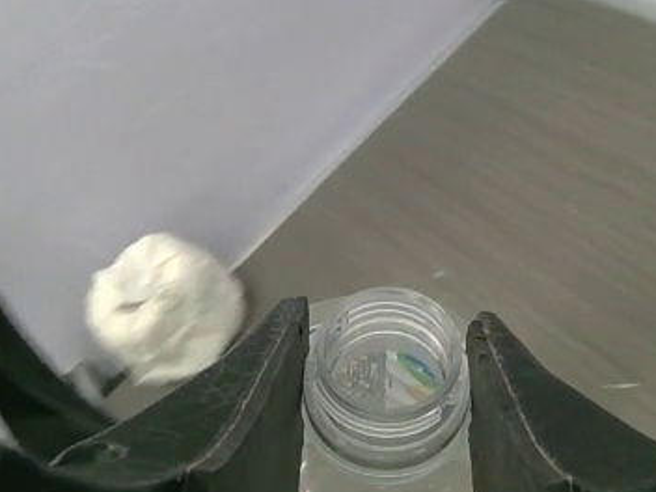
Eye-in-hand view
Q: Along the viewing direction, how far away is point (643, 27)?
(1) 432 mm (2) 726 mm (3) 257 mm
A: 2
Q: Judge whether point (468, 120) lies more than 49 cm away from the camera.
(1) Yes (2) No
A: 1
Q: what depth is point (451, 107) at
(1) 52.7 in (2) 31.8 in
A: 2
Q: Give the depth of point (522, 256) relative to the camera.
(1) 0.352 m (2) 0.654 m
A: 2
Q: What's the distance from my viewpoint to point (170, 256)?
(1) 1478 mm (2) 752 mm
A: 2
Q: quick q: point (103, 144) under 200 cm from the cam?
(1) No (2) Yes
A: 2
